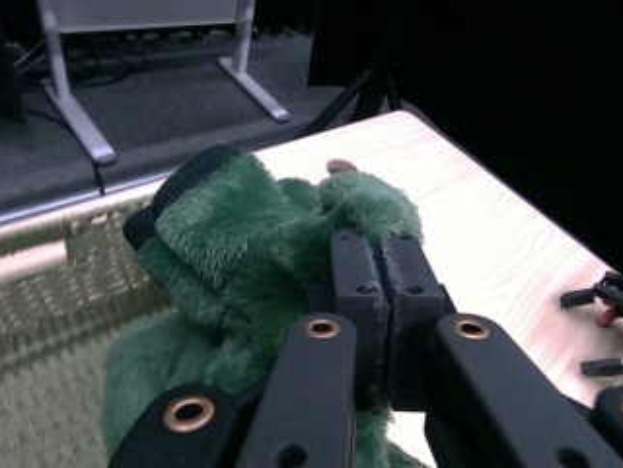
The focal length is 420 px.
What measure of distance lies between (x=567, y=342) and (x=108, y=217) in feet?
1.717

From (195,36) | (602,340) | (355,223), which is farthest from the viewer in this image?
(195,36)

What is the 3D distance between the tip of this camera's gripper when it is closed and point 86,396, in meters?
0.324

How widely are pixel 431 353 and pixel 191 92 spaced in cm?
196.3

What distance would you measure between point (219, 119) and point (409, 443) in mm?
1612

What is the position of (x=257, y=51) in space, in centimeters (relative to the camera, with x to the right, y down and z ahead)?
(-28.7, -98.3, 228.3)

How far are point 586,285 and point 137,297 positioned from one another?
58.5 centimetres

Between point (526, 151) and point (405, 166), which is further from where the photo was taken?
point (526, 151)

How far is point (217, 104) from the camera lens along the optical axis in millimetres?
1837

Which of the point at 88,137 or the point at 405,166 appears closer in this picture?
the point at 405,166

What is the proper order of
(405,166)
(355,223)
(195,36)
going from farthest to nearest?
(195,36) → (405,166) → (355,223)

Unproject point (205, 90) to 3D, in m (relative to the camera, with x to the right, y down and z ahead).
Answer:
(-0.468, -0.634, 1.884)

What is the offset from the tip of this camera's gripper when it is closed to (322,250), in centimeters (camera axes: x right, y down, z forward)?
(-1.3, -0.2, 0.9)

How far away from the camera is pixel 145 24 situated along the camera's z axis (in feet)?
5.195

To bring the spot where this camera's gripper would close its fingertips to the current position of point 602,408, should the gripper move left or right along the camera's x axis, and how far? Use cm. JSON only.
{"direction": "right", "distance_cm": 2.3}

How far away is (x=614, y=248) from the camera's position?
1.266 m

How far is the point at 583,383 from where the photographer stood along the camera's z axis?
0.467m

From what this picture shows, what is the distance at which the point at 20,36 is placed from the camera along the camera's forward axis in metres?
1.706

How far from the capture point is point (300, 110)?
6.525 feet

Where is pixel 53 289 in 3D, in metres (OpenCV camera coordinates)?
(-0.211, 0.046, 0.354)

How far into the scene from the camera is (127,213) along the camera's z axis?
1.108 feet

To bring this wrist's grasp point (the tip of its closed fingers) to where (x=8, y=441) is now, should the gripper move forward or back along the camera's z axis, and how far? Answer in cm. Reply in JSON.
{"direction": "forward", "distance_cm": 20.1}

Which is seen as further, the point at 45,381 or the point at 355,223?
the point at 45,381

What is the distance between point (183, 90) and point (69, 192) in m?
0.734

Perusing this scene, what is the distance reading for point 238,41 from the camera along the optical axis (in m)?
1.900

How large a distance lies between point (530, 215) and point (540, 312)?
198 mm

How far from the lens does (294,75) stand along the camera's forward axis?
220.6cm
